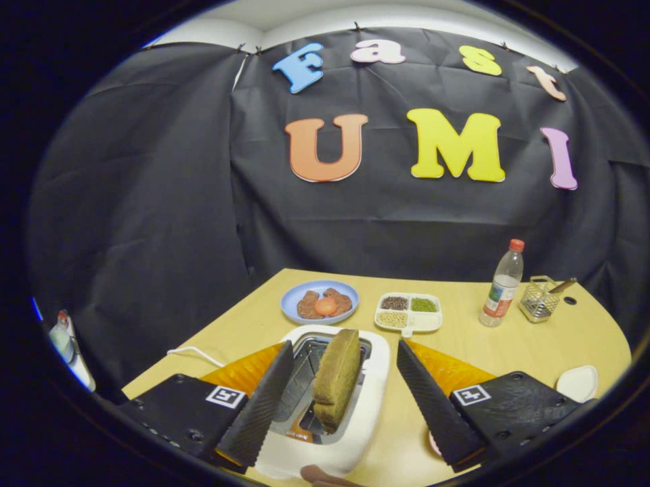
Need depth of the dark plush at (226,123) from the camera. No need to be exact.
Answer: I'd need a view that shows the dark plush, and this one doesn't.
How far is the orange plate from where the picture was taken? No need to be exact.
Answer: This photo doesn't show any orange plate.
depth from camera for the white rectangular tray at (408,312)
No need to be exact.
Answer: Estimated at 0.47 m.
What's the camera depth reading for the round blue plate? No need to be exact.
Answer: It's 0.53 m away.
